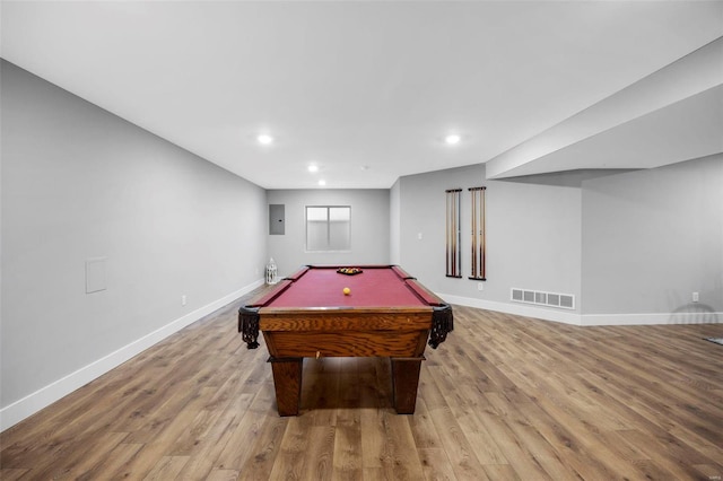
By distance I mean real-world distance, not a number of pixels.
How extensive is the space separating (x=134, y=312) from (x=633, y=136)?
505 cm

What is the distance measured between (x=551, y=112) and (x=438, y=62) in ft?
4.78

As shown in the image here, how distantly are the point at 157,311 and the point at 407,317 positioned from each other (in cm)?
307

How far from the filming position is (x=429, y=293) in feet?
7.39

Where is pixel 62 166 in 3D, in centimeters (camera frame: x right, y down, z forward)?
(-232, -57, 227)

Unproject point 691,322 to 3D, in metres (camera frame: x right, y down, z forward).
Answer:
(4.50, 1.12, 3.99)

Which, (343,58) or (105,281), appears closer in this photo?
(343,58)

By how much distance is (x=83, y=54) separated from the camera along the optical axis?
183cm

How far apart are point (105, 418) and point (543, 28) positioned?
11.9 ft

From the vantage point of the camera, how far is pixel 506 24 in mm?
1578

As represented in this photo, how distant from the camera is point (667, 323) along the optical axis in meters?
3.99

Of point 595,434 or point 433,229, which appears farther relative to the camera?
point 433,229

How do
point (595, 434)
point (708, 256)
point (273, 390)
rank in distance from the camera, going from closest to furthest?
point (595, 434) < point (273, 390) < point (708, 256)

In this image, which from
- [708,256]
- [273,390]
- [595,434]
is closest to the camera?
[595,434]

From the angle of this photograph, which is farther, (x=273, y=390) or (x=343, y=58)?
(x=273, y=390)

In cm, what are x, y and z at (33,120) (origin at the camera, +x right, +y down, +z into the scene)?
(-232, -85, 206)

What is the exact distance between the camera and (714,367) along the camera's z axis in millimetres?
2695

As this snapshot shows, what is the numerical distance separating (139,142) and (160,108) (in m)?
0.73

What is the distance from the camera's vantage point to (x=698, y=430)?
184cm

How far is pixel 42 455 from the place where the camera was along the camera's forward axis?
64.5 inches

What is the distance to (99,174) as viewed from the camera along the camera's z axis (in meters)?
2.61

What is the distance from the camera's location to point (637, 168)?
3.95 m

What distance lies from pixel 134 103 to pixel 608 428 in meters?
4.30
